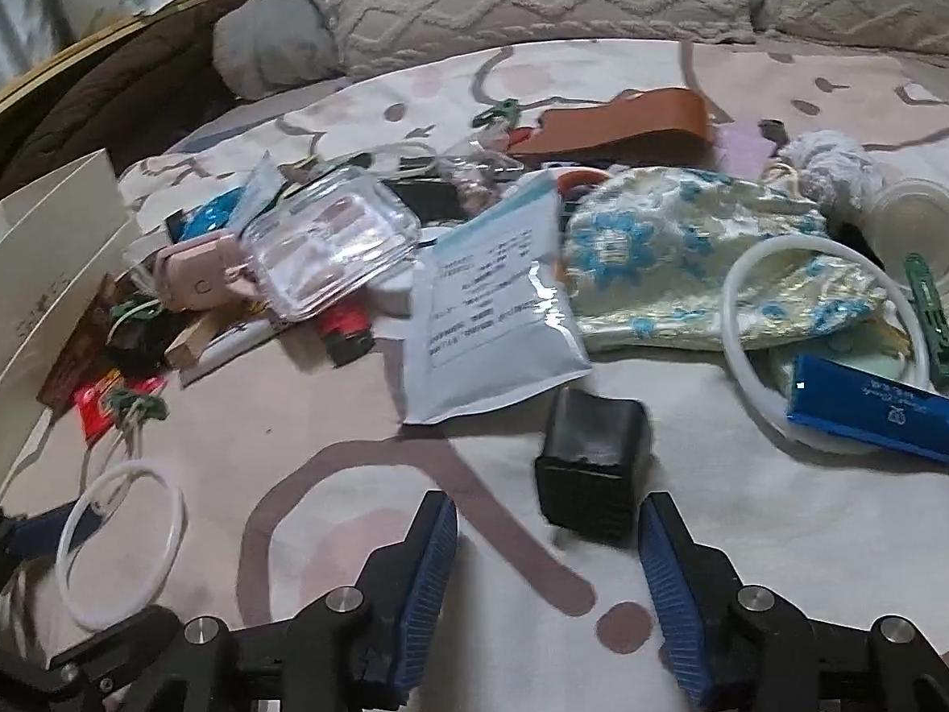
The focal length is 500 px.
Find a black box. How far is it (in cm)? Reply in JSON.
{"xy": [594, 465], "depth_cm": 11.0}
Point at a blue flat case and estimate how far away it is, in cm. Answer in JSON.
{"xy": [892, 417], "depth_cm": 11.7}
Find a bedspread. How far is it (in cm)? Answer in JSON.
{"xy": [840, 556], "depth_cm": 10.8}
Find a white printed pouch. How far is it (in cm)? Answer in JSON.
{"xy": [487, 316], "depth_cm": 15.7}
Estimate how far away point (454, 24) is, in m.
0.596
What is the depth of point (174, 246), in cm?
20.0
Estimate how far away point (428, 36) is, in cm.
60.9
